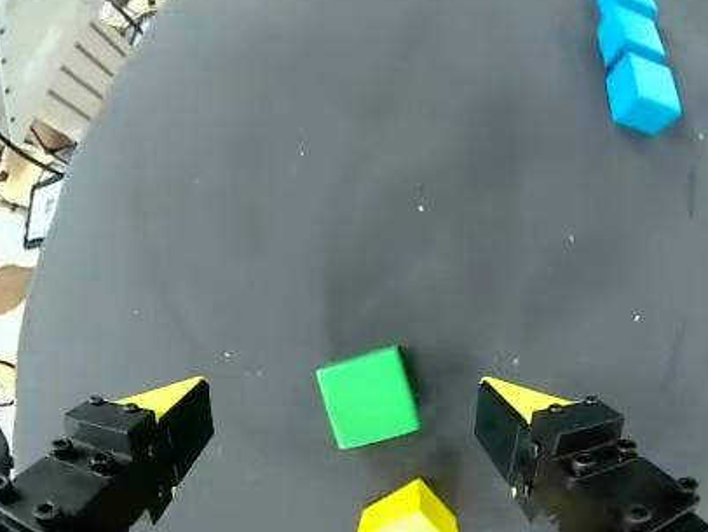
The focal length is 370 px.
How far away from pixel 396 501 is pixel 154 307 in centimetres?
14.8

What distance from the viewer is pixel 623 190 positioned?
143 millimetres

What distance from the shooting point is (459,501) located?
136 mm

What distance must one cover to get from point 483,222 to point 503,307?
0.04m

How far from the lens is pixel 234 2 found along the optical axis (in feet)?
0.64

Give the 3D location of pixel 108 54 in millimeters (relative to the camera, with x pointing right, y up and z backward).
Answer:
(-379, 321, -404)

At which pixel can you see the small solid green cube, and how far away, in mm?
[367, 398], 120 mm

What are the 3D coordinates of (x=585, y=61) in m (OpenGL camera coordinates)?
(0.131, 0.114, -0.154)

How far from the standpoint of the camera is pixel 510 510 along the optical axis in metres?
0.13

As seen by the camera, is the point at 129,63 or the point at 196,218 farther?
the point at 129,63

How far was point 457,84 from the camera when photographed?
163mm

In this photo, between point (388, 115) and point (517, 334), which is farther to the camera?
point (388, 115)

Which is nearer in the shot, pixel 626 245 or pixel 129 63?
pixel 626 245

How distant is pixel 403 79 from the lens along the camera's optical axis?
16.8cm

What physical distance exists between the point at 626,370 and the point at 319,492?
153mm

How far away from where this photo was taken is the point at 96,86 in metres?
0.41

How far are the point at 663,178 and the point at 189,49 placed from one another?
295 millimetres

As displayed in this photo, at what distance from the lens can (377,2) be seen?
17.8cm
